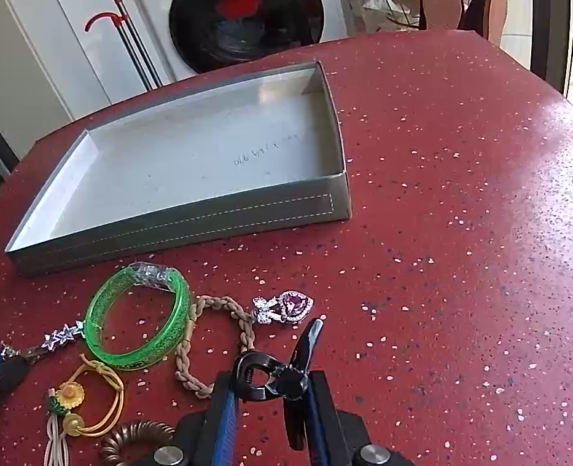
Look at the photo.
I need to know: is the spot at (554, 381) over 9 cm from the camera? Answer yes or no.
Yes

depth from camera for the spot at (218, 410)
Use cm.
8.8 cm

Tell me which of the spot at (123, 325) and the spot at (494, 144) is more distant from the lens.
The spot at (494, 144)

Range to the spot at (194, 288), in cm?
23.1 cm

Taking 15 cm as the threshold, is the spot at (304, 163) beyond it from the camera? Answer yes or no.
Yes

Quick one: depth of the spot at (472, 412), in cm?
14.2 cm

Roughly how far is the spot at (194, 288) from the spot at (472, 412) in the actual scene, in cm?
17.4 cm

